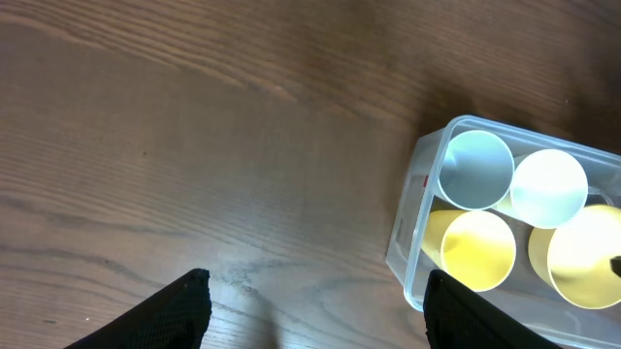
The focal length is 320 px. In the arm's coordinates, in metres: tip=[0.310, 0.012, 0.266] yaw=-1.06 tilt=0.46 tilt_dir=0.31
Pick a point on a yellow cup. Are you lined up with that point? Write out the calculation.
Yellow cup: pixel (469, 241)
Going straight down, the gripper lands at: (288, 201)
Error right in the picture ≈ 0.187 m
Error up in the picture ≈ -0.036 m
Picture right, in the arm's axes = (cos(yaw), sin(yaw)) = (cos(-1.06), sin(-1.06)) = (0.489, -0.872)
Picture up, in the arm's axes = (-sin(yaw), cos(yaw)) = (0.872, 0.489)
Move = error right * picture right + error up * picture up = 0.187 * (0.489, -0.872) + (-0.036) * (0.872, 0.489) = (0.060, -0.181) m
New position = tip + move = (0.310, 0.012) + (0.060, -0.181) = (0.370, -0.169) m
Length of the move = sqrt(0.060^2 + (-0.181)^2) = 0.191 m
Lined up (within 0.02 m)? 0.191 >= 0.02, so no
